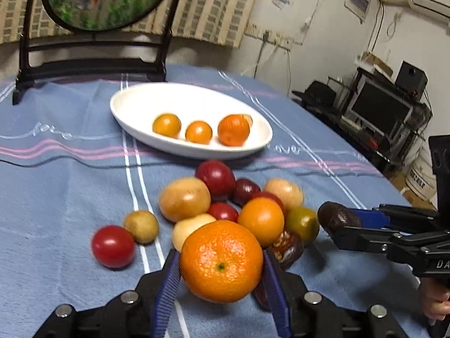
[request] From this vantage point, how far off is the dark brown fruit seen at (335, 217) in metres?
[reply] Approximately 0.160m.
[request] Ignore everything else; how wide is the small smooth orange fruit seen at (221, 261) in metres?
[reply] Something like 0.042m.
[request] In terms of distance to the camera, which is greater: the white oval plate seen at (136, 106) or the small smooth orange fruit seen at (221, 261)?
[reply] The white oval plate is the more distant one.
